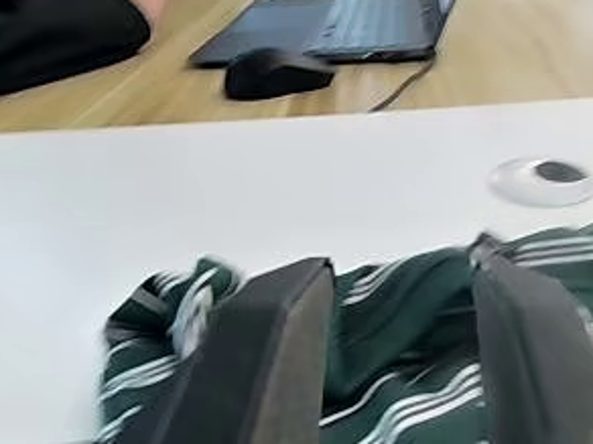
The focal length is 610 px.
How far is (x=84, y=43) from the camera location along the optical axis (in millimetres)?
626

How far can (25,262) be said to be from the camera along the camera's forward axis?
0.313 meters

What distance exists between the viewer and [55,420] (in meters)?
0.225

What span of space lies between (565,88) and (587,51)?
0.295ft

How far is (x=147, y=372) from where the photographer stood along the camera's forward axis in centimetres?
22.0

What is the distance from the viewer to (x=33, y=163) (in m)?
0.410

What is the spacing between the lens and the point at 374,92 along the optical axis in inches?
18.92

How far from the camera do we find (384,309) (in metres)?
0.211

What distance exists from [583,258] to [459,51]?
37.0 cm

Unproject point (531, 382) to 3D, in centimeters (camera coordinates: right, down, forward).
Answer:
(2.5, 1.7, 6.3)

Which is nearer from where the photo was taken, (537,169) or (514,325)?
(514,325)

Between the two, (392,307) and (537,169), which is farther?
(537,169)

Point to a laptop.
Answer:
[372, 23]

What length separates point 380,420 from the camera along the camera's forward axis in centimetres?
17.7

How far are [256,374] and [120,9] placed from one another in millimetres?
665

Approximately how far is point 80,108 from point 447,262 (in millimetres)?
406

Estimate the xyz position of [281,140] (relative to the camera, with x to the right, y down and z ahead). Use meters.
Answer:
(-0.009, -0.052, 0.393)

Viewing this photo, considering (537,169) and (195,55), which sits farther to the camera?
(195,55)
